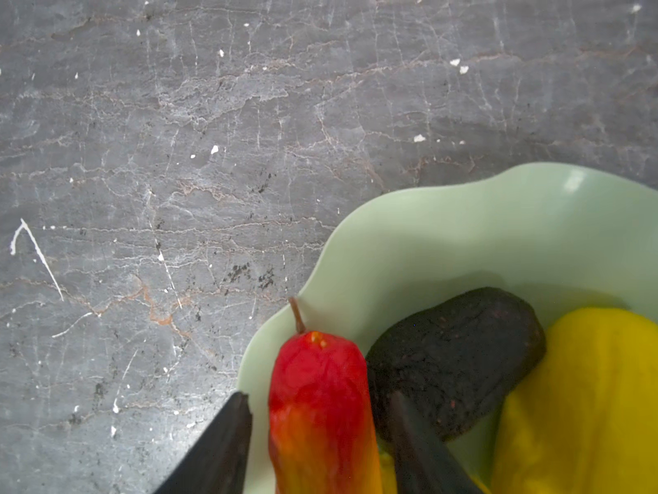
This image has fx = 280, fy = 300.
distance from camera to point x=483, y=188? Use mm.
Looks like 112mm.
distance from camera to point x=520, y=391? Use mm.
Looks like 127mm.
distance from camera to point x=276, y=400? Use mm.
Looks like 95mm.
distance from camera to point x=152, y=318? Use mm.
Looks like 180mm.
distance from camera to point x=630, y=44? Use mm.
Looks like 171mm.
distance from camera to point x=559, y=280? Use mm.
Looks like 128mm.
